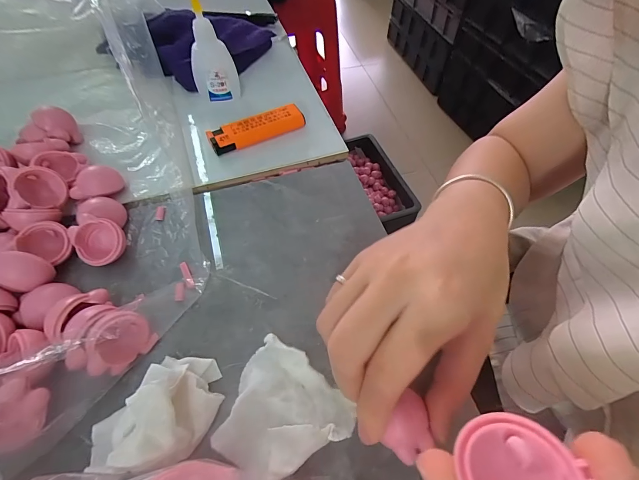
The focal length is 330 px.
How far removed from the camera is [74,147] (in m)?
0.272

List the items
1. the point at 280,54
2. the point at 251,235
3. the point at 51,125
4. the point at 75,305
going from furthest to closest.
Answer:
the point at 280,54 → the point at 51,125 → the point at 251,235 → the point at 75,305

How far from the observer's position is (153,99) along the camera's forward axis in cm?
28.8

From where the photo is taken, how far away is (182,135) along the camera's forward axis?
0.906 feet

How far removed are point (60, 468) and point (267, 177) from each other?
21.1 cm

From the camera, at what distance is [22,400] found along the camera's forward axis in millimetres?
157

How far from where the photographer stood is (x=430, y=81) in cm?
166.3

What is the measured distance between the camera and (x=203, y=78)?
28.2cm

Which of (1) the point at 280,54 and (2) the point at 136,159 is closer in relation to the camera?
(2) the point at 136,159

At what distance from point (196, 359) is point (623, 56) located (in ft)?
1.014

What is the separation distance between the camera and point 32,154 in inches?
9.35

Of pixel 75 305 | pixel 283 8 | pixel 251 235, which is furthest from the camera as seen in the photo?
pixel 283 8

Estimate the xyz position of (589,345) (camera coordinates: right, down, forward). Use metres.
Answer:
(0.145, 0.057, 0.170)

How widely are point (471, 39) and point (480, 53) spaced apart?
6.3 cm

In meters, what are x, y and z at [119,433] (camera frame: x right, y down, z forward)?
(-0.090, 0.087, 0.148)

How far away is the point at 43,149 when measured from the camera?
24.0 cm

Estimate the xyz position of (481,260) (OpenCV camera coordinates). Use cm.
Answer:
(8.3, 1.1, 16.4)

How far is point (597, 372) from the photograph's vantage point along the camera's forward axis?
0.538 ft

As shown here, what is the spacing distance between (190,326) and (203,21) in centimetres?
22.7

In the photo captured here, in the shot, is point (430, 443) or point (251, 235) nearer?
point (430, 443)

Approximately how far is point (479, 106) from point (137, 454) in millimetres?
1673

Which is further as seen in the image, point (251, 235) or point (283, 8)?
point (283, 8)

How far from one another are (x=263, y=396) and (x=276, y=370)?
1.5 centimetres
